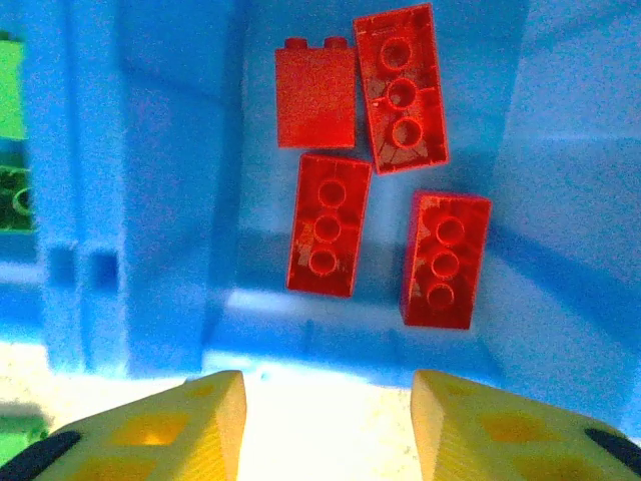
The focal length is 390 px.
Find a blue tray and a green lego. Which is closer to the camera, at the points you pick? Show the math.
Blue tray: pixel (152, 273), depth ≈ 11.5 cm
Green lego: pixel (14, 190), depth ≈ 18.4 cm
Comparison: 11.5 < 18.4
Answer: blue tray
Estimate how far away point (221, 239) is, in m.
0.178
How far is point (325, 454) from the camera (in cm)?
24.3
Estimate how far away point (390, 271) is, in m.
0.206
